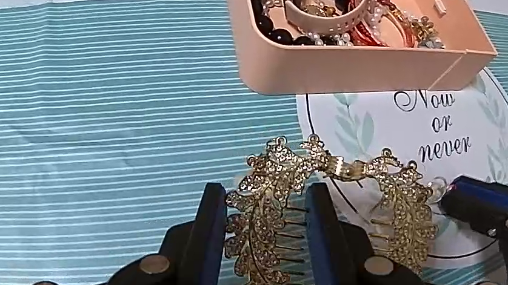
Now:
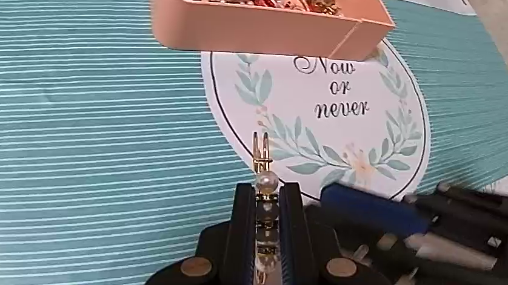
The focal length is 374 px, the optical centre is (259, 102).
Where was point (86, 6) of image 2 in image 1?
[160, 48]
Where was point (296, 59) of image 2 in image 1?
[395, 95]
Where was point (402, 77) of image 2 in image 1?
[500, 103]
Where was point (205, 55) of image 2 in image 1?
[300, 99]
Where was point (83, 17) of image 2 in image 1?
[158, 62]
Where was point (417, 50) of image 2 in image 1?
out of view
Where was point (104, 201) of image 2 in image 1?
hidden
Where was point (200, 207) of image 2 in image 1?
hidden
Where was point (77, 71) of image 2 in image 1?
[157, 128]
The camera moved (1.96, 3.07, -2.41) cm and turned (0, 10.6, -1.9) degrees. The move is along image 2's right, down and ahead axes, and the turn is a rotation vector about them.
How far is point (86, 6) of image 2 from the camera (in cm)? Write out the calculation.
In image 1: (160, 48)
Lens distortion: too large to triangulate
Depth by eye: about 23.3 cm
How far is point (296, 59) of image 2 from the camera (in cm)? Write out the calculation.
In image 1: (395, 95)
Lens distortion: too large to triangulate
Depth by eye: about 28.4 cm
